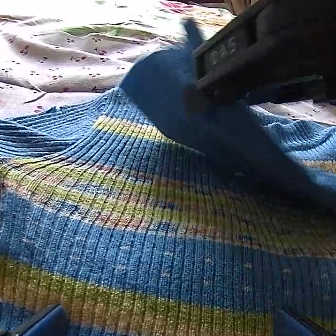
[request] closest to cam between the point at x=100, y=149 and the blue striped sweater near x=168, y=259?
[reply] Comparing the point at x=100, y=149 and the blue striped sweater near x=168, y=259, the smaller distance from the camera belongs to the blue striped sweater near x=168, y=259.
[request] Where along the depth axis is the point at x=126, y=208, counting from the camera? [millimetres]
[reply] Measured from the camera, the point at x=126, y=208 is 196mm away.
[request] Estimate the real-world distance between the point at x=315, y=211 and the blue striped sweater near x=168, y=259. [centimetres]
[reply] As the crow flies, the point at x=315, y=211 to the blue striped sweater near x=168, y=259 is 11.5cm.
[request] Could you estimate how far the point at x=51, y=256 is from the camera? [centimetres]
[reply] The depth of the point at x=51, y=256 is 15.5cm.
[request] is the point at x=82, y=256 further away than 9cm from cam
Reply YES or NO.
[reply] YES.
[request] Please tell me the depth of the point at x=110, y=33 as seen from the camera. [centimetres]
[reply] Relative to the camera, the point at x=110, y=33 sits at a depth of 48.4cm.
